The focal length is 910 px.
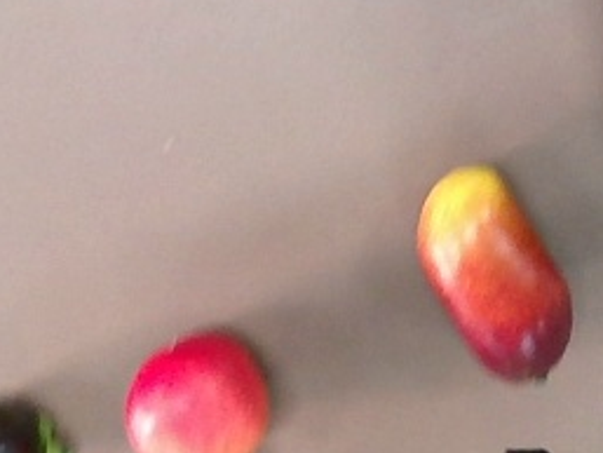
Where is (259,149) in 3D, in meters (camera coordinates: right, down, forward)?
(-0.024, -0.045, 0.516)

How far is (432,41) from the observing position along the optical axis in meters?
0.49

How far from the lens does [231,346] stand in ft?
1.74

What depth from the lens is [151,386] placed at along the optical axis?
50.6cm

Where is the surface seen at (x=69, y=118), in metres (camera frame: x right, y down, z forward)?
(-0.134, -0.063, 0.519)

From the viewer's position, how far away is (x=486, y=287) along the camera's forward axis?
18.62 inches

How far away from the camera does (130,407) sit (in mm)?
512

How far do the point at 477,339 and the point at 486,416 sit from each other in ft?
0.28

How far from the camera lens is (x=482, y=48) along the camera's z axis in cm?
49.1

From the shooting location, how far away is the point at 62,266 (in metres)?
0.55

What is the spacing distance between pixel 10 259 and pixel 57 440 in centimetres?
11.8

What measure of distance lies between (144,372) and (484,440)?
0.21m

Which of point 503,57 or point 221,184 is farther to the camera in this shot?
point 221,184

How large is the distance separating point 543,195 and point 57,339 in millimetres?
300

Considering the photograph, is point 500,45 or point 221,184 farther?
point 221,184

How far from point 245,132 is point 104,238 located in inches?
4.19

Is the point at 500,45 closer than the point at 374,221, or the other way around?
the point at 500,45

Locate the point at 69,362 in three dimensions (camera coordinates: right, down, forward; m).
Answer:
(-0.142, 0.082, 0.565)

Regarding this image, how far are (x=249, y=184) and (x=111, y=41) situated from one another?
113mm

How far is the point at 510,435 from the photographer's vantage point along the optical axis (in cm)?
55.6

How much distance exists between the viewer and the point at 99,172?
528 mm
